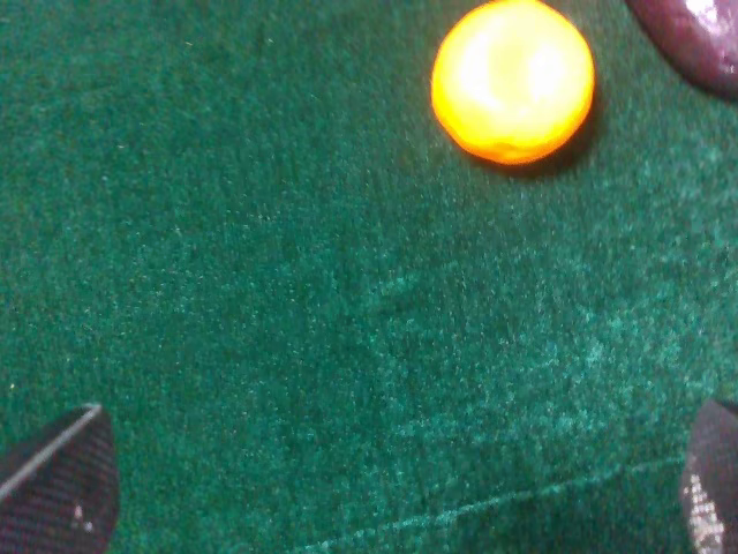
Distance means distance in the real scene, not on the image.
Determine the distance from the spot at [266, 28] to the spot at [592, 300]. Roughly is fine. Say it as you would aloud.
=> two hundred twenty-four millimetres
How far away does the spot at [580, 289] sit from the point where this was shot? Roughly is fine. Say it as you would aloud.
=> three hundred sixty-one millimetres
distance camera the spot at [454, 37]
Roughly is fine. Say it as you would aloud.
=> three hundred twenty-six millimetres
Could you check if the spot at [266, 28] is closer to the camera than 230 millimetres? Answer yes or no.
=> no
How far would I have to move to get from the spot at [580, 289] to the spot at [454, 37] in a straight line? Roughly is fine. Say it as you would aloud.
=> one hundred forty millimetres
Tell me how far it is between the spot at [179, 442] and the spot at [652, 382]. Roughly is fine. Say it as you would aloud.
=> two hundred forty millimetres
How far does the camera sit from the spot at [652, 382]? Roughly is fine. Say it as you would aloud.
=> three hundred fifty-six millimetres
